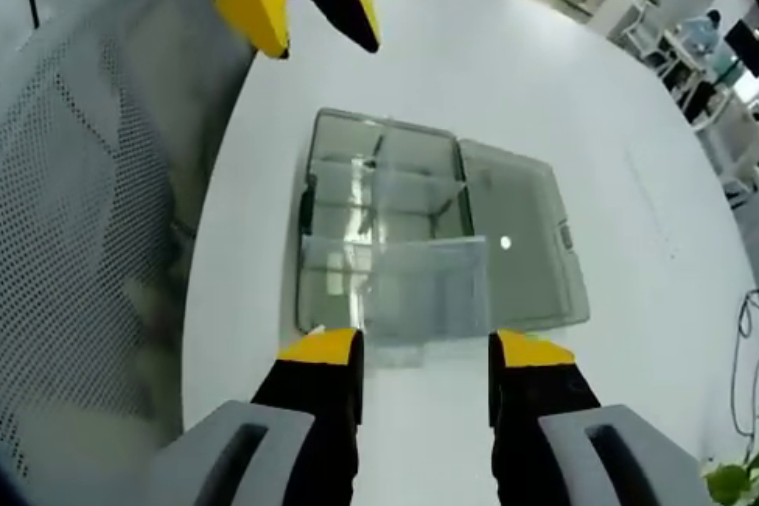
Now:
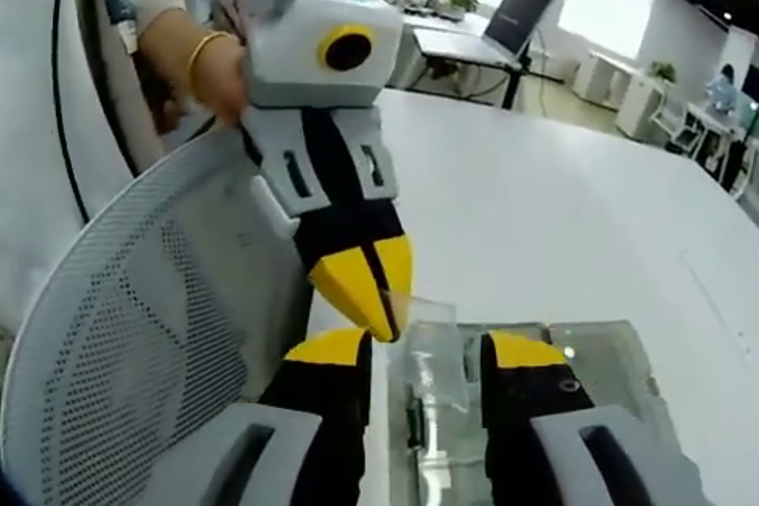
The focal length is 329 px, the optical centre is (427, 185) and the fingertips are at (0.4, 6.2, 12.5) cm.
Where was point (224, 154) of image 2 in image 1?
out of view
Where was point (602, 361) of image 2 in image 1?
[515, 194]
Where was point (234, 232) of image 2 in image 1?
[167, 35]
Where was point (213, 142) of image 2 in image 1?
out of view
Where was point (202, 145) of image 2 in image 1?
out of view
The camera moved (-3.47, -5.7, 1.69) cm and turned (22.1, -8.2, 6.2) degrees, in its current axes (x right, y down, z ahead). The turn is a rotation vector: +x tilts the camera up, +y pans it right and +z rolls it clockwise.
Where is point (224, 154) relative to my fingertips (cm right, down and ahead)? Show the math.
In image 1: out of view, so can't triangulate
Depth: about 21.4 cm
Right of the camera: about -15.3 cm
Down from the camera: about -2.3 cm
From the fingertips = (right, down, depth) - fingertips = (-15.3, -2.3, 21.4) - (0.4, 6.2, 12.5) = (-15.7, -8.5, 8.9) cm
Between the fingers? no
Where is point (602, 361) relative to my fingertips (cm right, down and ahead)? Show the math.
In image 1: (515, 194)
Lens distortion: too large to triangulate
Depth: about 23.5 cm
Right of the camera: about 15.8 cm
Down from the camera: about 15.9 cm
From the fingertips = (right, down, depth) - fingertips = (15.8, 15.9, 23.5) - (0.4, 6.2, 12.5) = (15.4, 9.7, 11.0) cm
Between the fingers? no
